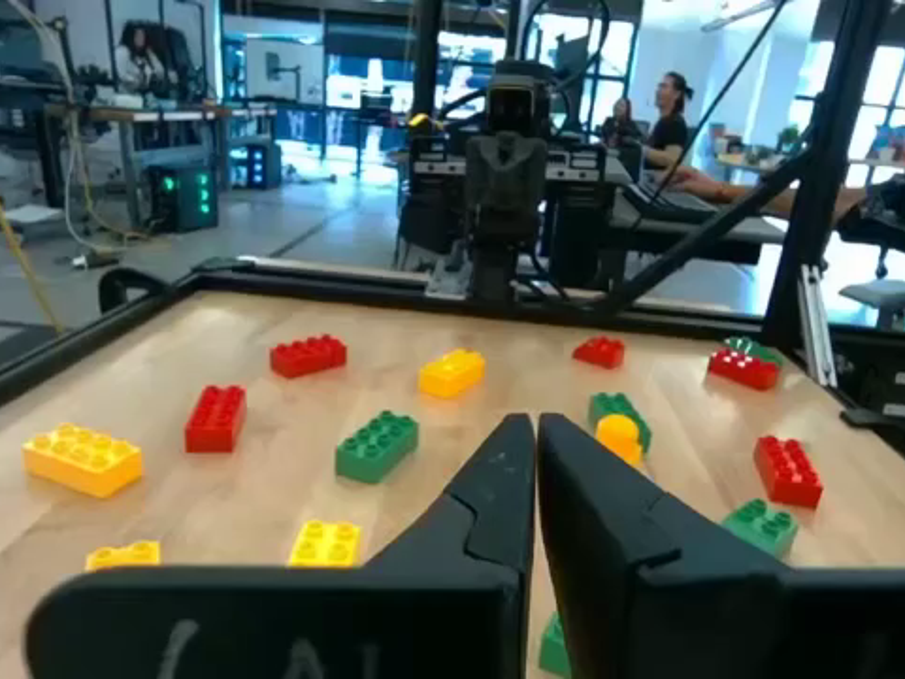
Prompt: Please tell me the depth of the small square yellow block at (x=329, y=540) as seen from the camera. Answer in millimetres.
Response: About 326 mm

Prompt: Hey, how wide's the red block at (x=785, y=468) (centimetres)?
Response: About 3.9 cm

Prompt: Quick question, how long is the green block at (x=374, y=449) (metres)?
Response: About 0.065 m

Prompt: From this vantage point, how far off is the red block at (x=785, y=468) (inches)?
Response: About 17.5 in

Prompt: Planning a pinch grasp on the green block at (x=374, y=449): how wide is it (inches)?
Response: About 1.4 in

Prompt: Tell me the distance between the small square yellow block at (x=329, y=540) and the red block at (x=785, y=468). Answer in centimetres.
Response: About 32.8 cm

